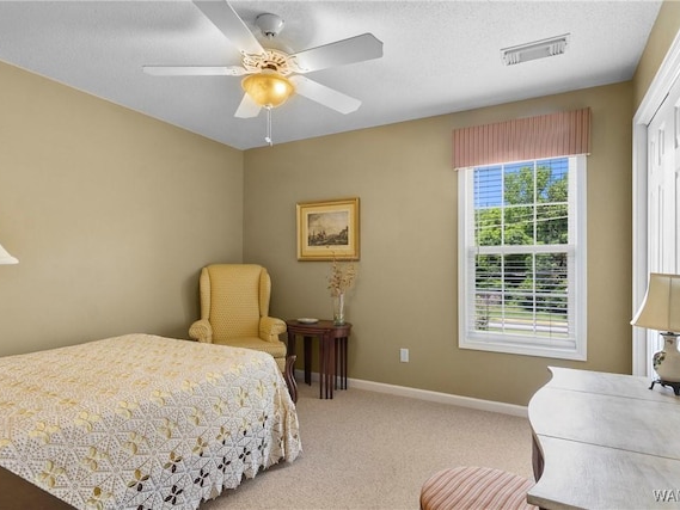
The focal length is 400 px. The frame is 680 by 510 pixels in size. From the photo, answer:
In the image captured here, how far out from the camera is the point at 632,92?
2888 mm

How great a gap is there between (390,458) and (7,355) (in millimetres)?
2584

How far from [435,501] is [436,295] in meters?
2.38

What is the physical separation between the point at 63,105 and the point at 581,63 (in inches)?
143

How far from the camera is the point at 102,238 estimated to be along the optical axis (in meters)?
3.15

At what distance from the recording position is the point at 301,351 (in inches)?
168

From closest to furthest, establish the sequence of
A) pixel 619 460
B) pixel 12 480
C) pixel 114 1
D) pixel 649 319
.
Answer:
pixel 12 480 → pixel 619 460 → pixel 649 319 → pixel 114 1

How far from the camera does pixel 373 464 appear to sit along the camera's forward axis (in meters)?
2.46

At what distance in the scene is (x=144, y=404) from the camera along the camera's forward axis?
1721mm

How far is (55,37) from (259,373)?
230cm

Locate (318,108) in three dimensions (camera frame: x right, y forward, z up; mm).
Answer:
(-187, 3400, 1253)

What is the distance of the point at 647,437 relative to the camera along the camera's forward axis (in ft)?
3.77

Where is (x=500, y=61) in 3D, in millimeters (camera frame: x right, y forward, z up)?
(1034, 2628, 1255)

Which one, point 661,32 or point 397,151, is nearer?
point 661,32

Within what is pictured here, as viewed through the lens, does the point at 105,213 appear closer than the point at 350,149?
Yes

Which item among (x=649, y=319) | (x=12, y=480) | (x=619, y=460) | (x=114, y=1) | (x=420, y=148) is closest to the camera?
(x=12, y=480)

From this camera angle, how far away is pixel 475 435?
2.89 meters

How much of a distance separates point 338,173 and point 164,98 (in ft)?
5.63

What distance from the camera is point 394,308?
378 centimetres

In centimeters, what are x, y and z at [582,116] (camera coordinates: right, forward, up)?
(179, 302, 102)

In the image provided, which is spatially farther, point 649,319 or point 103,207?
point 103,207

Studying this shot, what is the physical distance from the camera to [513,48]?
8.06ft

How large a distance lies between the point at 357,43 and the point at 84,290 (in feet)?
8.77
